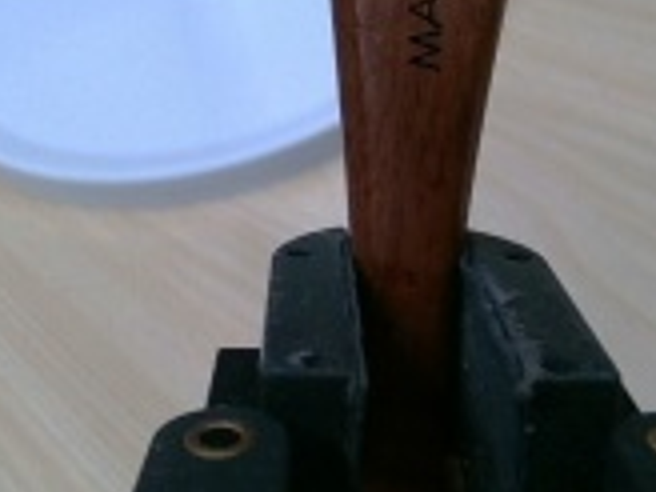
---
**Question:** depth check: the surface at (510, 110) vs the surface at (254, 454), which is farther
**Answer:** The surface at (510, 110).

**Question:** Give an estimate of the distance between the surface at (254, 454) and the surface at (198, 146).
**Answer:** 199mm.

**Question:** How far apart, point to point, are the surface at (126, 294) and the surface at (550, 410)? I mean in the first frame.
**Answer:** 185mm.

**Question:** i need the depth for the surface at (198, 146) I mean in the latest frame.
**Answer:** 256mm.

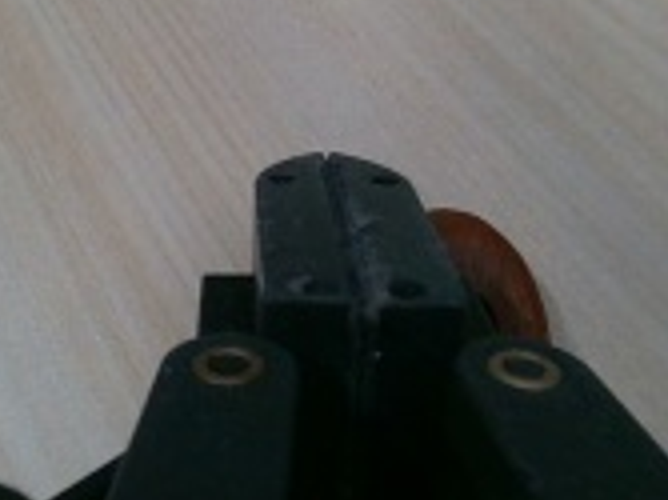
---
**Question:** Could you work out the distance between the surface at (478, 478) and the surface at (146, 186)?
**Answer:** 81mm.

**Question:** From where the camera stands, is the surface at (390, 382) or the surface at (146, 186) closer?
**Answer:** The surface at (390, 382).

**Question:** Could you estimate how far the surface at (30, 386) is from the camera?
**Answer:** 122mm.

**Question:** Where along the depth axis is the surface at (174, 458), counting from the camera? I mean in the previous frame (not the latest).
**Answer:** 64mm.

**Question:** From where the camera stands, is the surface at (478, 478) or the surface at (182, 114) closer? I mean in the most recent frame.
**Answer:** The surface at (478, 478).

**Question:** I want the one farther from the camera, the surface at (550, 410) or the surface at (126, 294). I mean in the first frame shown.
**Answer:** The surface at (126, 294).

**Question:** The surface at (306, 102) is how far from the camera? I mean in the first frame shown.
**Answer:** 258mm.

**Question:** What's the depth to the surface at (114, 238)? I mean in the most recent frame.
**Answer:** 131mm.

